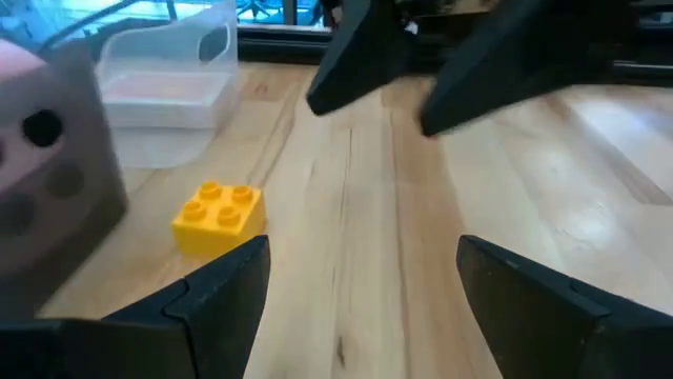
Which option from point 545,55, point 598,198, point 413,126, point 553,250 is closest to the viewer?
point 545,55

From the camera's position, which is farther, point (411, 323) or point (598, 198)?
point (598, 198)

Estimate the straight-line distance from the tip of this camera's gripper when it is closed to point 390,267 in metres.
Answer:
0.050

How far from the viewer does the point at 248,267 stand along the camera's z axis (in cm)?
8.4

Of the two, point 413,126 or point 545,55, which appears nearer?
point 545,55

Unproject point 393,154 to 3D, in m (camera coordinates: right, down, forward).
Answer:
(0.038, -0.026, 0.235)

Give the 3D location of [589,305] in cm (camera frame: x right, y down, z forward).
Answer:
(4.6, 2.1, 6.2)

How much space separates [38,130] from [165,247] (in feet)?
0.222

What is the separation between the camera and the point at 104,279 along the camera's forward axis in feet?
0.475

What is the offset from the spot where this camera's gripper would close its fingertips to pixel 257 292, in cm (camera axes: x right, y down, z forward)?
(-3.2, 0.8, -1.8)

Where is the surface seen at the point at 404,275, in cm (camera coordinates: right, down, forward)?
(2.9, 3.7, 15.2)

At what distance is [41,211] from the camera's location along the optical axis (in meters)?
0.126

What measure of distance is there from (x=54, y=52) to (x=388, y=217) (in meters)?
0.164

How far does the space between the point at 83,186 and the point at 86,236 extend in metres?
0.023

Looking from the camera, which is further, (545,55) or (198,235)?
(198,235)

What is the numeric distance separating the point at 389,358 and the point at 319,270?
0.048m

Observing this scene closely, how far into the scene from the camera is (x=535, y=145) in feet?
0.821

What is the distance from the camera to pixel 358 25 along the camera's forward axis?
0.489ft

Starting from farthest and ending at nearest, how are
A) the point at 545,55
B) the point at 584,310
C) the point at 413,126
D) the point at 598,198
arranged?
1. the point at 413,126
2. the point at 598,198
3. the point at 545,55
4. the point at 584,310

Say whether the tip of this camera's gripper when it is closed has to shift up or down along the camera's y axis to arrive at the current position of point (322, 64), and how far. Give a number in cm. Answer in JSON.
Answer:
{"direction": "up", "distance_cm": 7.4}

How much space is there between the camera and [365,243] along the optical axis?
167 mm

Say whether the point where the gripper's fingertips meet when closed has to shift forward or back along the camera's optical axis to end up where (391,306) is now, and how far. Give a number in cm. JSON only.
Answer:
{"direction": "forward", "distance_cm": 3.0}

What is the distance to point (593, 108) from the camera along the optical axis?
309 millimetres

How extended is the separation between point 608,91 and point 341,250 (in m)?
0.358

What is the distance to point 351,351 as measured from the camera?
0.124 meters

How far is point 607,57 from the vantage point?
117 millimetres

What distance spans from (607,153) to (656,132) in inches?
2.92
